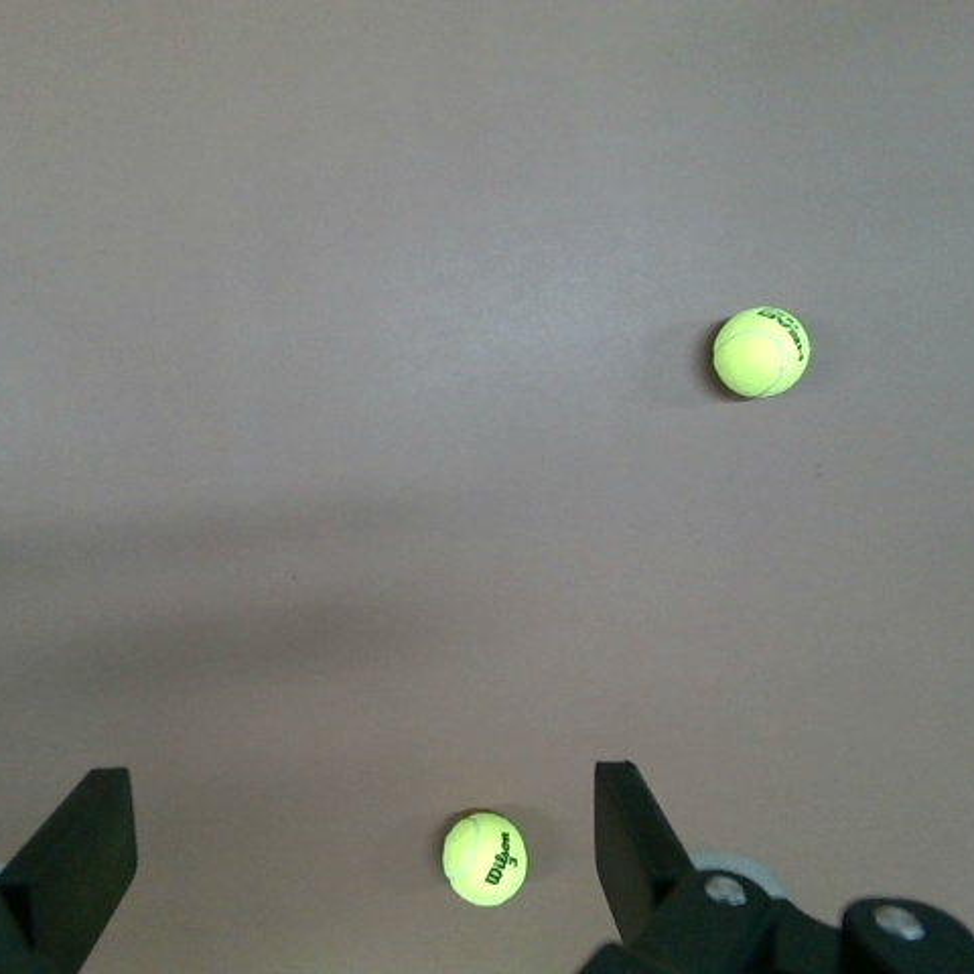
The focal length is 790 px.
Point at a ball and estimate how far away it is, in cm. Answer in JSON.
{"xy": [761, 345], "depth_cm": 55.5}
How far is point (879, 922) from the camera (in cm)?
9.6
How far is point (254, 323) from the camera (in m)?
0.615
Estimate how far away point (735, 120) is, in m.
0.593
